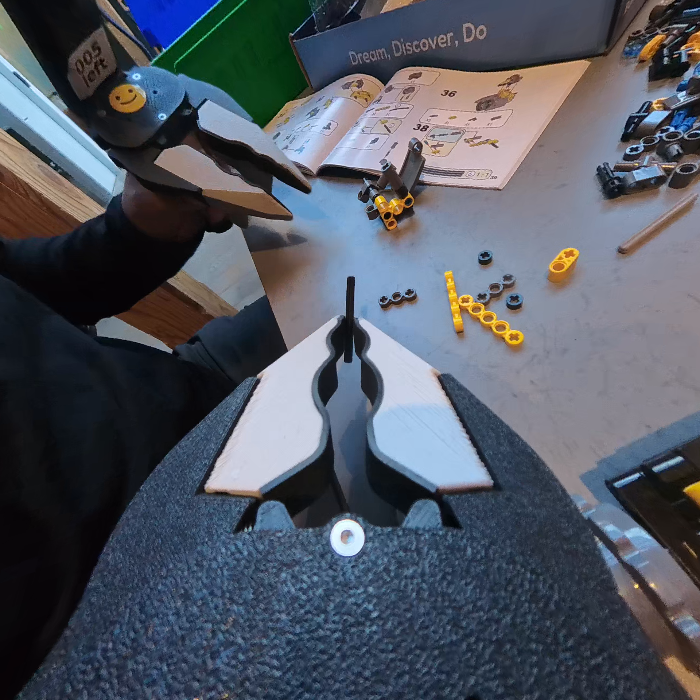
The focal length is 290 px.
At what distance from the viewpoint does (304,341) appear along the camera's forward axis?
11.6 cm

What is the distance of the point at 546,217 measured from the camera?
16.4cm

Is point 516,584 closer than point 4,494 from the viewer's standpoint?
Yes

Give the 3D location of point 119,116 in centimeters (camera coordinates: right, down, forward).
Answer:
(-16.5, -16.7, 21.0)

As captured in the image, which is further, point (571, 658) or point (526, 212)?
point (526, 212)

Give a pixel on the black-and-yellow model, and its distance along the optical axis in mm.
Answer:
[667,492], 80 mm

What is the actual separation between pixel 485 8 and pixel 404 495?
0.337 m

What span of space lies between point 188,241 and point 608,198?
1.105 feet

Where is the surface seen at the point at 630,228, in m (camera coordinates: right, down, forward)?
(0.136, -0.059, 0.143)

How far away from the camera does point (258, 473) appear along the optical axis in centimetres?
6.6

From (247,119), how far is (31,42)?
0.118 meters

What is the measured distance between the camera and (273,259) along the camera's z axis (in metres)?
0.258

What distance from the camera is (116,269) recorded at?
307 mm

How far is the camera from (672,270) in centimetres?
12.7

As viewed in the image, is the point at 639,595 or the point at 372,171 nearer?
the point at 639,595

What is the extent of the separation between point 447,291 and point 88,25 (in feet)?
0.887

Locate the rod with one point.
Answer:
[349,322]

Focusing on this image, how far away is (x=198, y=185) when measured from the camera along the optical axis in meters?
0.209

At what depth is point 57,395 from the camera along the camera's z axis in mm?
189
